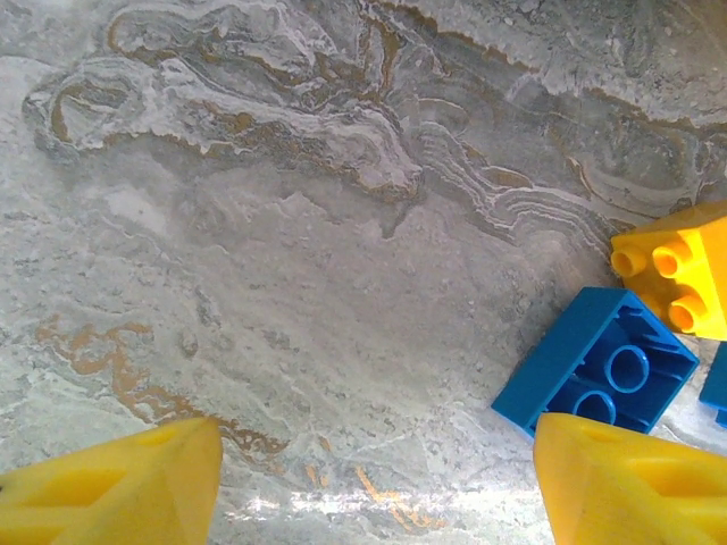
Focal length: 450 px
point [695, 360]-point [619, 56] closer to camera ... point [695, 360]
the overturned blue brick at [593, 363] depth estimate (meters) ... 0.124
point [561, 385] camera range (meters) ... 0.116
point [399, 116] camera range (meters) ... 0.132
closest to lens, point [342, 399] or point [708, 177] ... point [342, 399]
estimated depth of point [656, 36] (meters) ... 0.149
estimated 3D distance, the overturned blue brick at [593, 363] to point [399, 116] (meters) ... 0.090
